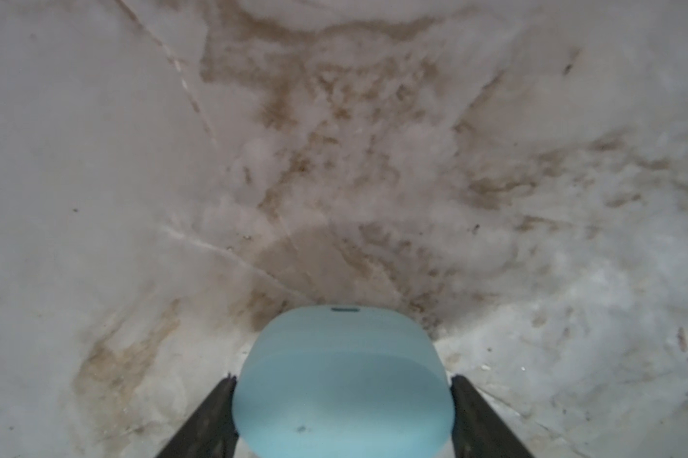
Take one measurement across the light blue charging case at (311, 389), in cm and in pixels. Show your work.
Physical span ≈ 5.5 cm
Edges: (236, 387), (450, 393)
Span in the image = √((450 - 236)² + (393 - 387)²) = 214 px
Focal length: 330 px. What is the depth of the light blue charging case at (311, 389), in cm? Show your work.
Depth = focal length × physical span / span in the image = 330 × 5.5 / 214 = 8.5 cm
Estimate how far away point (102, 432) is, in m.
0.12
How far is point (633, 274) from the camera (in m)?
0.10
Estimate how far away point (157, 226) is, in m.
0.10
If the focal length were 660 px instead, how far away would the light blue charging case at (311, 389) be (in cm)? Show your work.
Depth = focal length × physical span / span in the image = 660 × 5.5 / 214 = 17.0 cm
